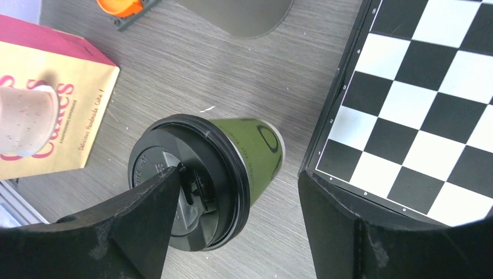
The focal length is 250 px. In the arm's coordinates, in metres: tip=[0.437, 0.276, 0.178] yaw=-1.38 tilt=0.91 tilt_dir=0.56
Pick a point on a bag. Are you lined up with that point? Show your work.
Bag: at (48, 57)
Where the gripper would land if it went straight down: (238, 173)
Offset right in the picture ≈ -0.295 m
Offset up in the picture ≈ 0.119 m
Picture right, in the arm's axes = (cos(yaw), sin(yaw)) = (cos(-1.38), sin(-1.38)) = (0.190, -0.982)
Picture up, in the arm's axes = (-sin(yaw), cos(yaw)) = (0.982, 0.190)
Move = offset right * picture right + offset up * picture up = -0.295 * (0.190, -0.982) + 0.119 * (0.982, 0.190) = (0.061, 0.312) m
New position = tip + move = (0.437, 0.276) + (0.061, 0.312) = (0.498, 0.588) m
Distance to move = sqrt(0.061^2 + 0.312^2) = 0.318 m
Lined up (within 0.02 m)? 0.318 >= 0.02, so no
